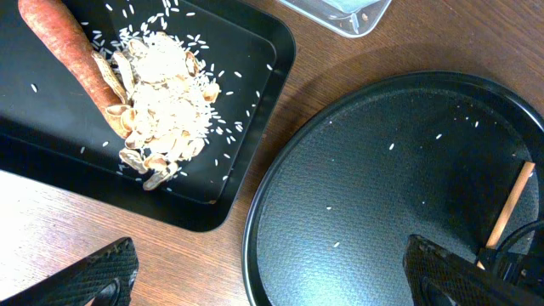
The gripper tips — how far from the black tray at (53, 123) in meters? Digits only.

0.249

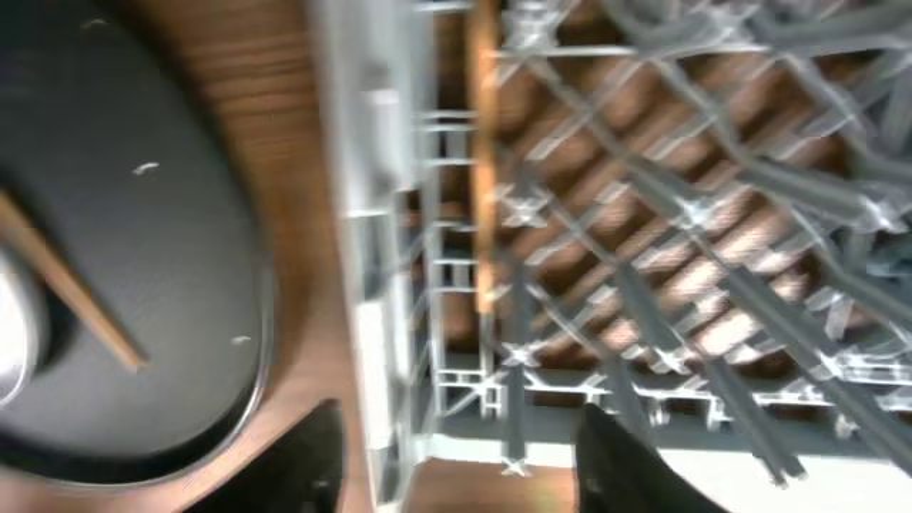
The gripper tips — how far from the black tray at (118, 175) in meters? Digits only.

0.270

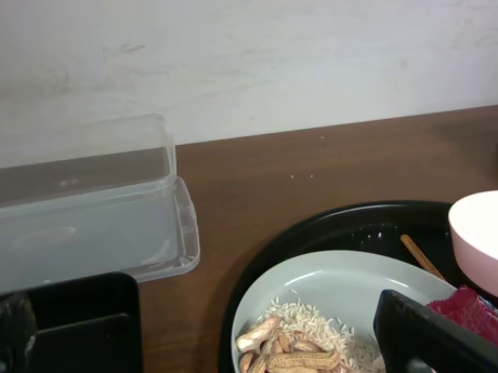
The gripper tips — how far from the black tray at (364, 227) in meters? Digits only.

0.329

